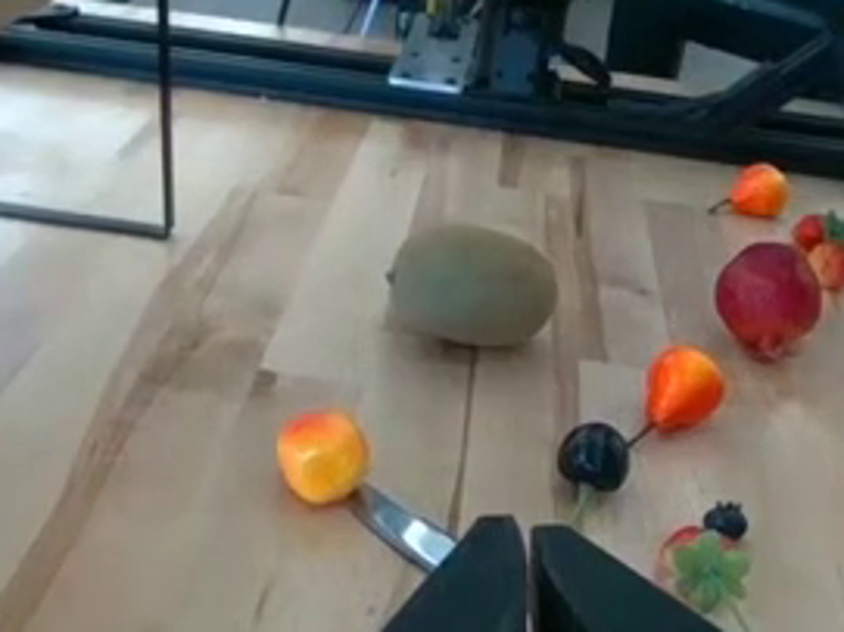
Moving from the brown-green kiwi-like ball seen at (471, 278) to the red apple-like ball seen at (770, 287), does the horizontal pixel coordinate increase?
yes
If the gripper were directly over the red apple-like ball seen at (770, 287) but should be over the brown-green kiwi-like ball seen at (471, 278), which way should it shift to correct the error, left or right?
left
